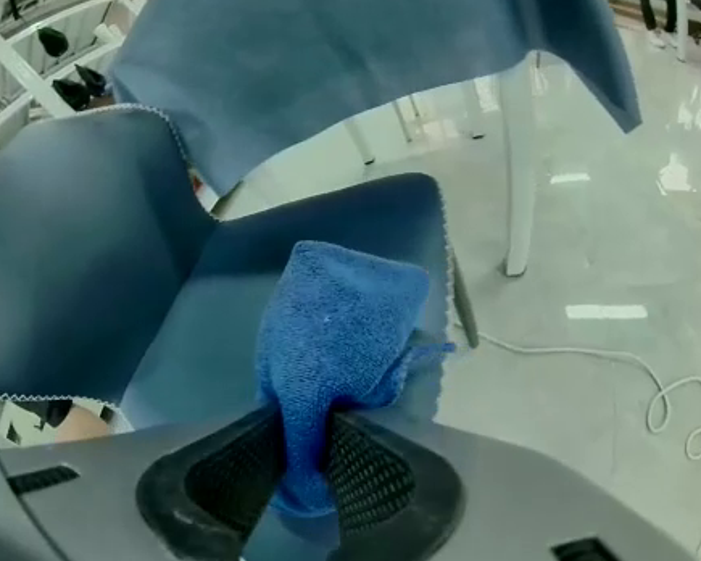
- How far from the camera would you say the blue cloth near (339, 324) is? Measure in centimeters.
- 11.1 centimeters
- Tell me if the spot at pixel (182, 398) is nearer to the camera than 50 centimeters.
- yes
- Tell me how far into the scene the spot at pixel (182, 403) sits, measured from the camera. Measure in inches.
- 8.3 inches
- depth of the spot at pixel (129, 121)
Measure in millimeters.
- 243 millimeters
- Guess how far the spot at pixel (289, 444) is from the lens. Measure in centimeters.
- 9.0 centimeters
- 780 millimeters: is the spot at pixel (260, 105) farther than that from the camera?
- no
